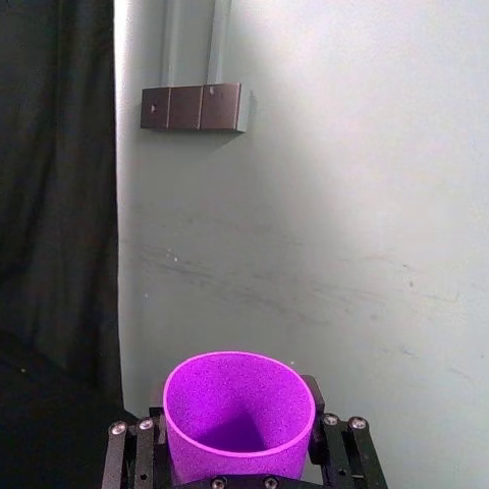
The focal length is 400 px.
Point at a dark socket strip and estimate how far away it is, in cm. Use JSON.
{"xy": [193, 107], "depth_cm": 83.5}
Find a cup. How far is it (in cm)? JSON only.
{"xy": [235, 406], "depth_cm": 16.2}
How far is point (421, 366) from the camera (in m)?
0.645
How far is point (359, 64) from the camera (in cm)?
66.0
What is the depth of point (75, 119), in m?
0.922
